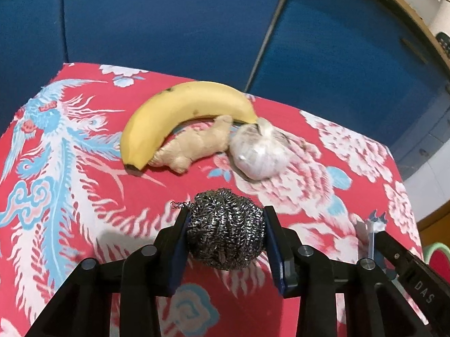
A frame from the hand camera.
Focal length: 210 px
* **required jaw opening for the garlic bulb @ [261, 152]:** 5.5 cm
* **Euclidean the ginger root @ [198, 145]–the banana @ [179, 115]:** 3.7 cm
* **the garlic bulb @ [261, 152] to the desk @ [64, 195] dist:** 16.6 cm
* **nearer to lens (the steel scourer @ [226, 228] / the banana @ [179, 115]):** The steel scourer
